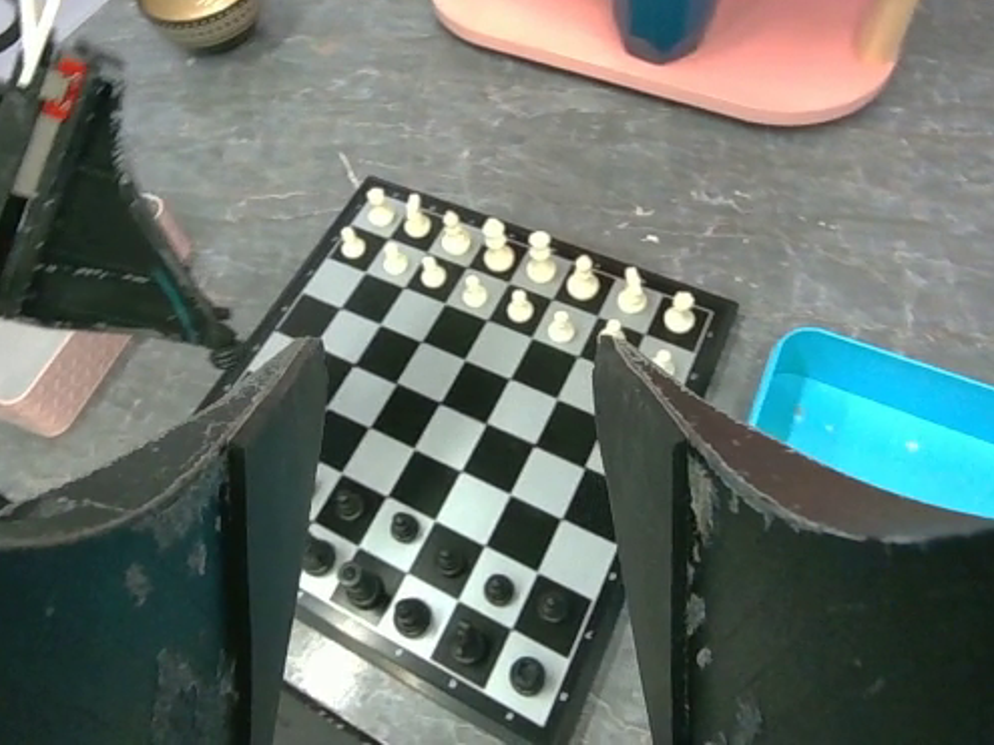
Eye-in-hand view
Which way to the blue tray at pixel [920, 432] from the tool tip, left or right?
Right
Left of the end effector or right of it, where's the black pawn at pixel [527, 669]?
Right
Moving forward 130 mm along where it's aimed, does the hand stay short of the chessboard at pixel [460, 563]? True or false?
False
tcp to the black pawn at pixel [527, 669] along the approach axis, how far
I need it in millimetres.
10 mm
